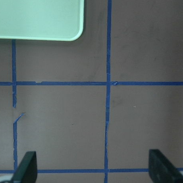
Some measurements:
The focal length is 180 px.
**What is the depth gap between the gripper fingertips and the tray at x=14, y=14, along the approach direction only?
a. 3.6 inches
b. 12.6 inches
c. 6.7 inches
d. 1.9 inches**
b

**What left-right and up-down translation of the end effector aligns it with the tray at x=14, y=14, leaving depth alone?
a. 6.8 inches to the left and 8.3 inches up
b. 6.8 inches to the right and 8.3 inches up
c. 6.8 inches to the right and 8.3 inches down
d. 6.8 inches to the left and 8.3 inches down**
a

